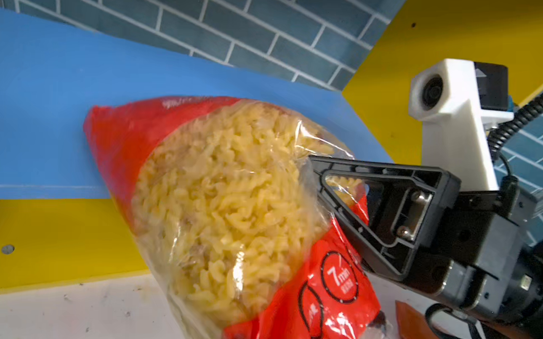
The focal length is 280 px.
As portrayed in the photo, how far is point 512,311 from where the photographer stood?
0.552 feet

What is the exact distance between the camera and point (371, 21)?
1.620 feet

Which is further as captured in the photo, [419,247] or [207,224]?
[419,247]

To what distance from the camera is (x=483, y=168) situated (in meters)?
0.170

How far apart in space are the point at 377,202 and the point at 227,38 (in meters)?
0.405

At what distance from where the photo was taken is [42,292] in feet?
0.774

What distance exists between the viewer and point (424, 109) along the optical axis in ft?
0.642

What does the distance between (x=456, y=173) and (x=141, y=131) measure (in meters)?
0.182

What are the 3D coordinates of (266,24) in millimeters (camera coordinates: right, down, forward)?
(-13, -217, 478)

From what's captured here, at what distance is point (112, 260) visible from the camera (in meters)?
0.277

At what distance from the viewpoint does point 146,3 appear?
1.442ft

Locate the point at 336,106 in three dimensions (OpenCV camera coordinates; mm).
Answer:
(99, -91, 475)

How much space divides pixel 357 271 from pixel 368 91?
15.67 inches

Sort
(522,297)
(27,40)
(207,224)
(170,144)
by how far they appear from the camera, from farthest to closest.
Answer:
(27,40) → (522,297) → (170,144) → (207,224)

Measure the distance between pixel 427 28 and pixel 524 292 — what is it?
341 millimetres

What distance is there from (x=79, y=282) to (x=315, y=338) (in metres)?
0.265

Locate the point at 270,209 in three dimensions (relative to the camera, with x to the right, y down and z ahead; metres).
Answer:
(-0.002, 0.017, 0.124)

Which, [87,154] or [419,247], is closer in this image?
[419,247]

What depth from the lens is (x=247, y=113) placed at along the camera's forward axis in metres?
0.155

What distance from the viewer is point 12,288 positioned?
22.0cm

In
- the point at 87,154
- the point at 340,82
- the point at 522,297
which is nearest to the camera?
the point at 522,297

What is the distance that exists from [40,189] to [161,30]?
0.378m

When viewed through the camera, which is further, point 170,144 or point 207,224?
point 170,144
